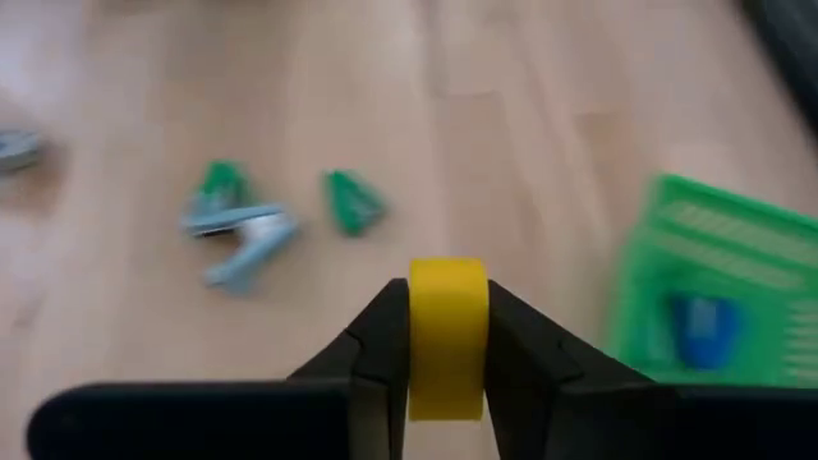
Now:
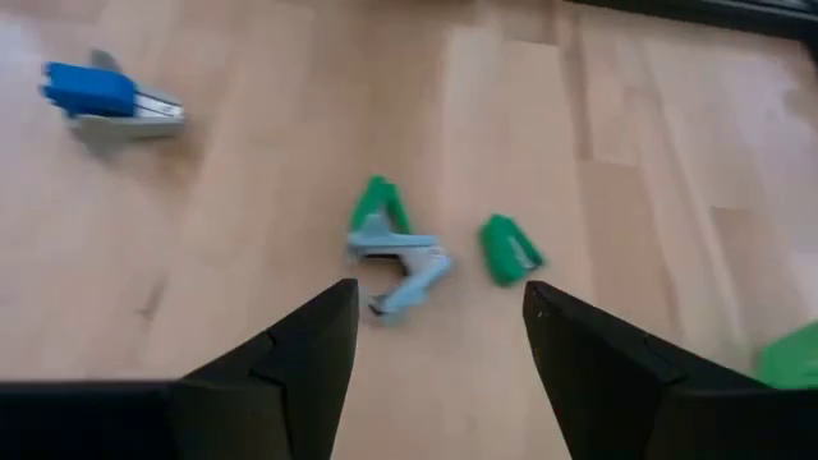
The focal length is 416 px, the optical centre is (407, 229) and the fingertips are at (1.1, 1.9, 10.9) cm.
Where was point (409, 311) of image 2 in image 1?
[251, 278]
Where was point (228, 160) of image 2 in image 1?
[88, 175]
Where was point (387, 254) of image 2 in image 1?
[224, 230]
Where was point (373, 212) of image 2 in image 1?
[210, 195]
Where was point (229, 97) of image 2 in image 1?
[86, 117]
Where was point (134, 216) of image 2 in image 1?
[7, 243]
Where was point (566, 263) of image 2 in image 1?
[415, 203]
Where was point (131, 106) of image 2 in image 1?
out of view
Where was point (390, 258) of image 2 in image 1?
[228, 233]
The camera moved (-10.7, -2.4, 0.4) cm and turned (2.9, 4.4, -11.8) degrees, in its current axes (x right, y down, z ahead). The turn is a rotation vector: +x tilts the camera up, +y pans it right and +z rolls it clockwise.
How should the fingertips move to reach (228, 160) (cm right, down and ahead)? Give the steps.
In image 1: (88, 175)
Lens distortion: small
Without the rotation = (88, 175) rotated by (-2.9, -4.4, 11.8) degrees = (55, 123)
Shift in x = 55 - 228 = -173 px
Pixels from centre = 55 - 407 = -352 px
Depth = (focal length * move right - pixels from centre * move ahead) / shift = (416 * (-10.7) - (-352) * 0.4) / (-173) = (-4451.2 - (-140.8)) / (-173) = -4310.4 / (-173) = 24.9 cm
Right of the camera = (x - centre x) * depth / focal length = (228 - 407) * 24.9 / 416 = -10.7 cm
Down from the camera = (y - centre y) * depth / focal length = (160 - 229) * 24.9 / 416 = -4.1 cm
From the fingertips = (right, down, depth) - fingertips = (-10.7, -4.1, 24.9) - (1.1, 1.9, 10.9) = (-11.8, -6.0, 14.0) cm
Is that point where the fingertips would close? no
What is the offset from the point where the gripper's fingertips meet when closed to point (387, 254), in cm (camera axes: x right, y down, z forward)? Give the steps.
In image 1: (224, 230)
Lens distortion: small
Without the rotation = (224, 230) rotated by (-2.9, -4.4, 11.8) degrees = (187, 209)
Shift in x = 187 - 387 = -200 px
Pixels from centre = 187 - 407 = -220 px
Depth = (focal length * move right - pixels from centre * move ahead) / shift = (416 * (-10.7) - (-220) * 0.4) / (-200) = (-4451.2 - (-88)) / (-200) = -4363.2 / (-200) = 21.8 cm
Right of the camera = (x - centre x) * depth / focal length = (387 - 407) * 21.8 / 416 = -1.0 cm
Down from the camera = (y - centre y) * depth / focal length = (254 - 229) * 21.8 / 416 = 1.3 cm
From the fingertips = (right, down, depth) - fingertips = (-1.0, 1.3, 21.8) - (1.1, 1.9, 10.9) = (-2.1, -0.6, 10.9) cm
Is that point where the fingertips would close? no
